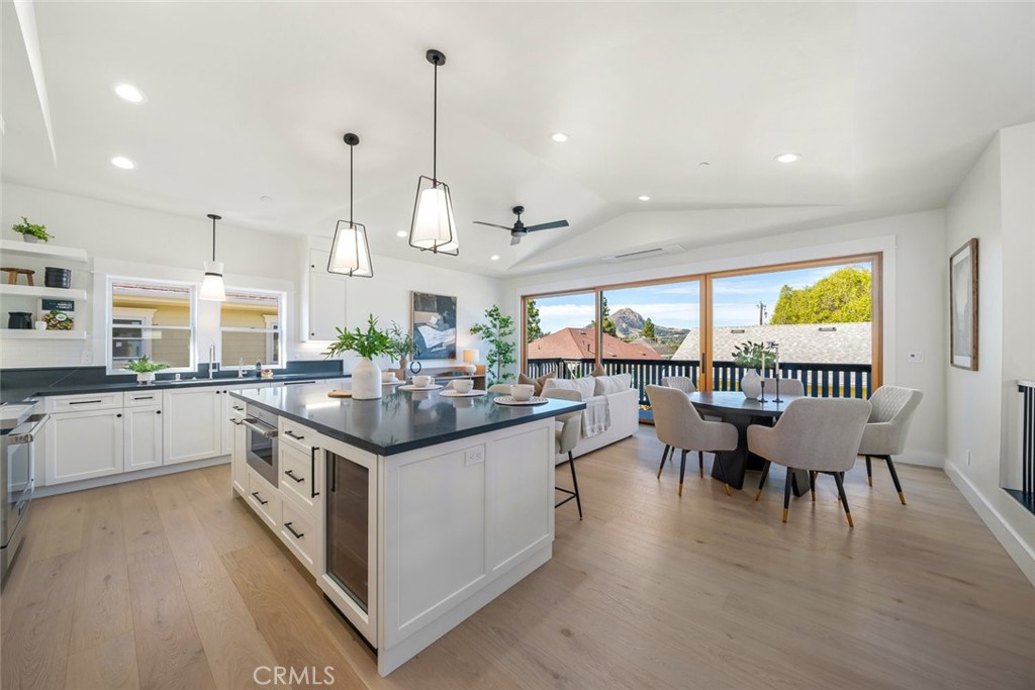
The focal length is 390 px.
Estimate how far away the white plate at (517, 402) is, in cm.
241.6
